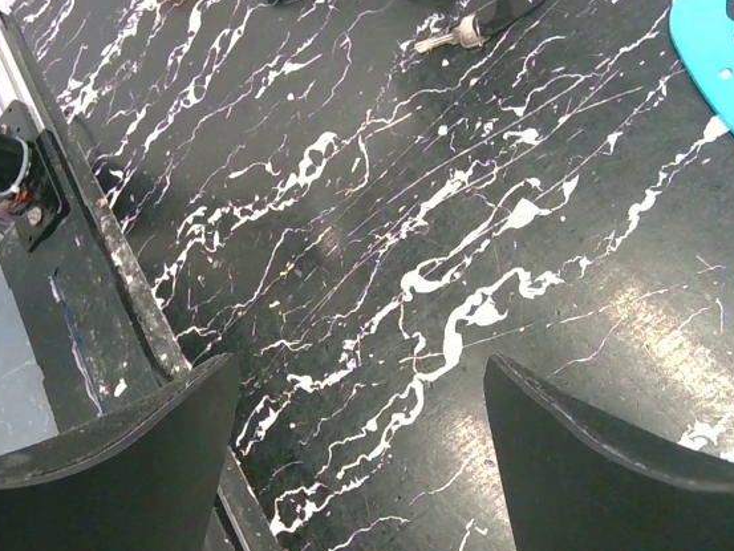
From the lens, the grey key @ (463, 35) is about 34.1 cm away.
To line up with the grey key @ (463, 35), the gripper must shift right.
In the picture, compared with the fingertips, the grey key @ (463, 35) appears higher.
